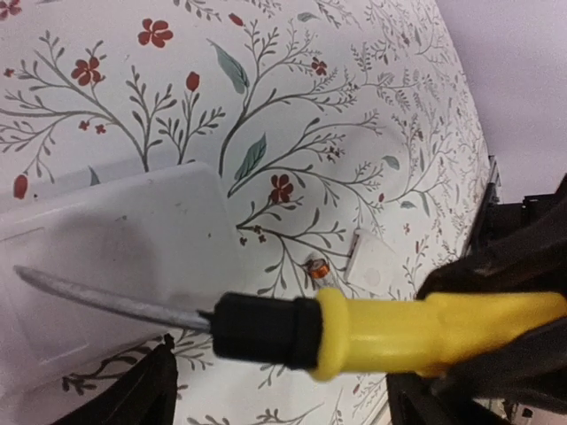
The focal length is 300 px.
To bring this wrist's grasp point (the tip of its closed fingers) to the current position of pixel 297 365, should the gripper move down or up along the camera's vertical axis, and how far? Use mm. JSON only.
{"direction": "up", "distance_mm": 26}

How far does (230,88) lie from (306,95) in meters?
0.052

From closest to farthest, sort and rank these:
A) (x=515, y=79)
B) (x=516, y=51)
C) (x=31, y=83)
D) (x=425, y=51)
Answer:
(x=31, y=83) < (x=425, y=51) < (x=516, y=51) < (x=515, y=79)

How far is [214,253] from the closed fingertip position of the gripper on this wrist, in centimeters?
4.6

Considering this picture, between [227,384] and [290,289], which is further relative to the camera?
[290,289]

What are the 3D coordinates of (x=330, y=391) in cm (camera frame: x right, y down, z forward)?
(3.0, 11.3, 16.3)

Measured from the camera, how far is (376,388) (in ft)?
0.641

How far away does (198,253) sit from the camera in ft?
0.341

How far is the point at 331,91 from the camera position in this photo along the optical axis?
0.182m

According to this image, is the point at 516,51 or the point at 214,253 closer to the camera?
the point at 214,253

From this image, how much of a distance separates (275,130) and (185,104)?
1.92 inches

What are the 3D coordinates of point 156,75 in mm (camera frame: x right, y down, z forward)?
(-52, -56, 111)

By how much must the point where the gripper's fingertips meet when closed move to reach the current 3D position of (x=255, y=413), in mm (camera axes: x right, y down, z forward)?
(-13, 51, 35)

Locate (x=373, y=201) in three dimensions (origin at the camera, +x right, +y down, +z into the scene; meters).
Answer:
(0.063, -0.005, 0.200)

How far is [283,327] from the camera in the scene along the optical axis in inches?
1.85

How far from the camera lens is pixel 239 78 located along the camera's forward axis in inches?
5.41

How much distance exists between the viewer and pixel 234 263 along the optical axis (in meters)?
0.113

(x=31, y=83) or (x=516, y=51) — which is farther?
(x=516, y=51)

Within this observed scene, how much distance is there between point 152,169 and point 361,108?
151 millimetres

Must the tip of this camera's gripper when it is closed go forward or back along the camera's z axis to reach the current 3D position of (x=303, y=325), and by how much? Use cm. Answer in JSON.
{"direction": "back", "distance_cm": 4.7}

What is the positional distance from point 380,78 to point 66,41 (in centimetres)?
22.2

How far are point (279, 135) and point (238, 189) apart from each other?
3.8 cm

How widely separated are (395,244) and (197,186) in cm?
16.5

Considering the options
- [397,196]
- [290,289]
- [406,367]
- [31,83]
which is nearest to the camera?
[406,367]

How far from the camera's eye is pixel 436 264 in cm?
26.9

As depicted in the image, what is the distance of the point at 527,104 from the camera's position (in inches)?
16.90

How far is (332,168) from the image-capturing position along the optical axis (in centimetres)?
17.5
